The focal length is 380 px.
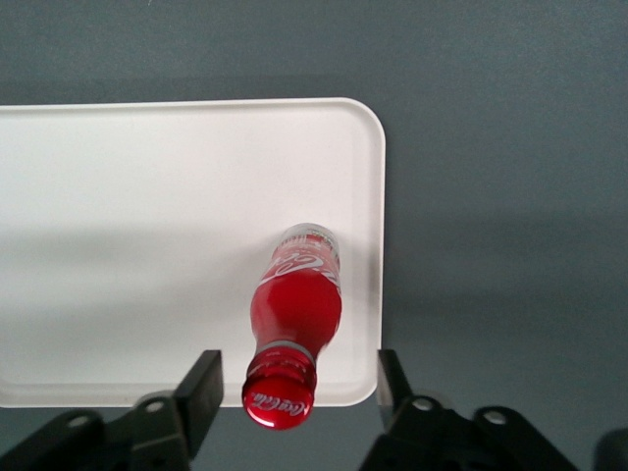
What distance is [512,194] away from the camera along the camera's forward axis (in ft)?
1.015

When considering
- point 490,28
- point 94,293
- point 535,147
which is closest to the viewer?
point 490,28

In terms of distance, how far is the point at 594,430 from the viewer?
0.366m

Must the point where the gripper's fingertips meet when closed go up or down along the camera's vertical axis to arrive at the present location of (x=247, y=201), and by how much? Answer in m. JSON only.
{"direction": "up", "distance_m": 0.081}

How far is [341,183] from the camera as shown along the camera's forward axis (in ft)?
0.999

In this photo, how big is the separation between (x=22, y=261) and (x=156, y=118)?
0.570 feet

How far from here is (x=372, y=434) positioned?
0.367 m

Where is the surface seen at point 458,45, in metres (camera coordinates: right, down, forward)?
(0.105, -0.143, 0.282)

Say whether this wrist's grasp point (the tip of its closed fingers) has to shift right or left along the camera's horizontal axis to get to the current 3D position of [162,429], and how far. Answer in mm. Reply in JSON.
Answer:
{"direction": "left", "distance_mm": 30}

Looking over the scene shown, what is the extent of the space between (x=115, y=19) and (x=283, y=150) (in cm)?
15.6

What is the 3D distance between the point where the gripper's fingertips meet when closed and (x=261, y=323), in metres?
0.036

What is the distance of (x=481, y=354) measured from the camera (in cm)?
34.6

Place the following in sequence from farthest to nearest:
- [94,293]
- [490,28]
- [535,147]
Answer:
[94,293]
[535,147]
[490,28]

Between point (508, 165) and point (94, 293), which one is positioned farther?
point (94, 293)

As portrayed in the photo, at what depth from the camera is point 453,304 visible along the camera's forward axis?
1.094ft

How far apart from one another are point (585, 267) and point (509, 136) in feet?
0.444

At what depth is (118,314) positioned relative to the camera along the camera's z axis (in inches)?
13.11

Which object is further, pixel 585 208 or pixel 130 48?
pixel 585 208

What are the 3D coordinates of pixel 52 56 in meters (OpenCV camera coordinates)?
(-0.201, -0.136, 0.284)

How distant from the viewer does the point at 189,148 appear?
299 mm

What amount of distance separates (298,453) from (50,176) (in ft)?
1.109

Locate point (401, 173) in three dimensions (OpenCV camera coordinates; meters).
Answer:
(0.067, -0.051, 0.305)

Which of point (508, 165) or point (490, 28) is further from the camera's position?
point (508, 165)

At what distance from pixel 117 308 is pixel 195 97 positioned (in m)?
0.195

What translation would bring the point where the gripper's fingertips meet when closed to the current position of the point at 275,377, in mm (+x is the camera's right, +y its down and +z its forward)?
(-6, -1, -15)

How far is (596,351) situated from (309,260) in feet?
0.988

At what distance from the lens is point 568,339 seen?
34.2 centimetres
